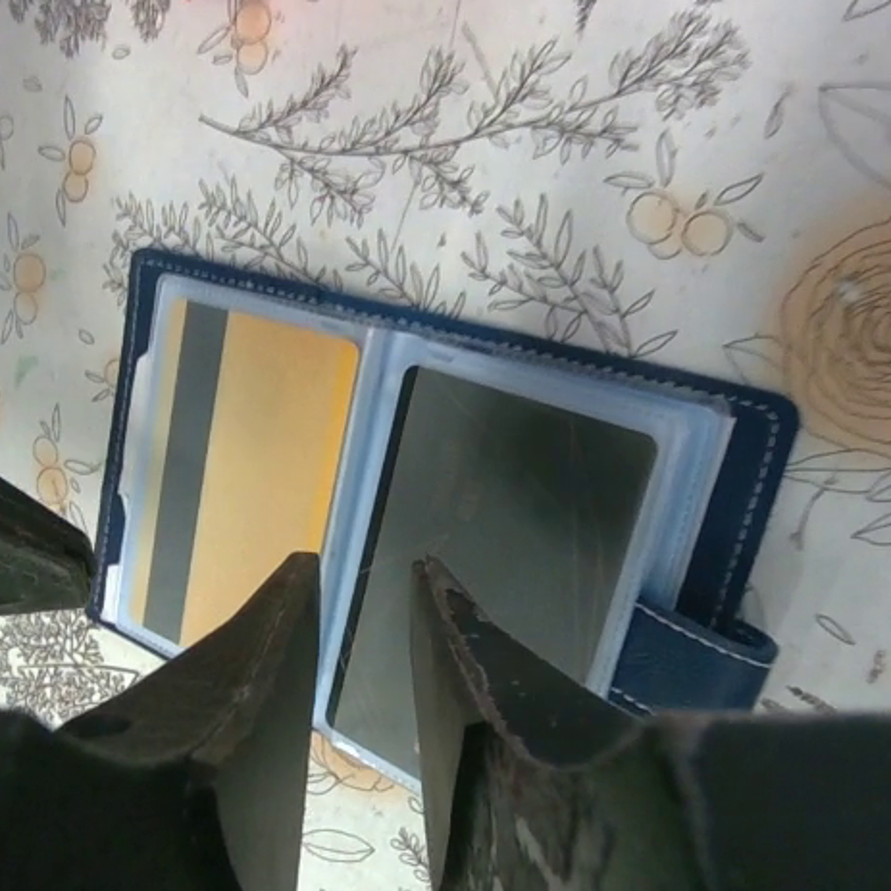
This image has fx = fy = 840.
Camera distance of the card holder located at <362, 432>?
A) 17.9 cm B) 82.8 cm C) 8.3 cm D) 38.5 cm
A) 17.9 cm
